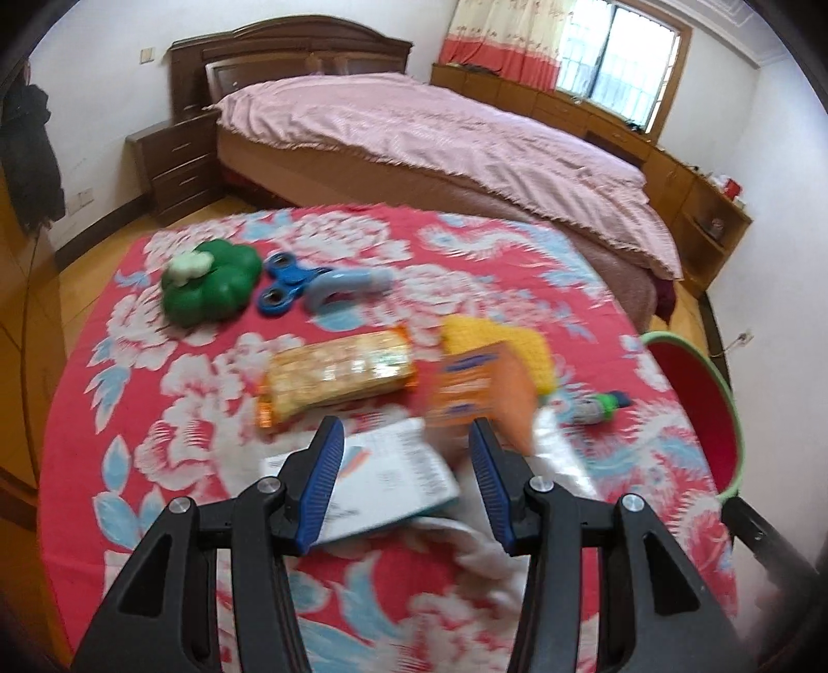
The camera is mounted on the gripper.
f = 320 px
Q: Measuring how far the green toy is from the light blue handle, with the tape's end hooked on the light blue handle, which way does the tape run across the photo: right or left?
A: left
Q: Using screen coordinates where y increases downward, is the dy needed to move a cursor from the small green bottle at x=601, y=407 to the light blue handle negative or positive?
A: negative
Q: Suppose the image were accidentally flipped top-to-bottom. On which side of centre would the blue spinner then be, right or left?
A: left
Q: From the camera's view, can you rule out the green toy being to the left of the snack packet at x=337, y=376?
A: no
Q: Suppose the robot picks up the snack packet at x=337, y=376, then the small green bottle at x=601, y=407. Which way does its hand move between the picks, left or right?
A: right
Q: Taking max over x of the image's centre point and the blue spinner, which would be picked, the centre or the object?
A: the centre
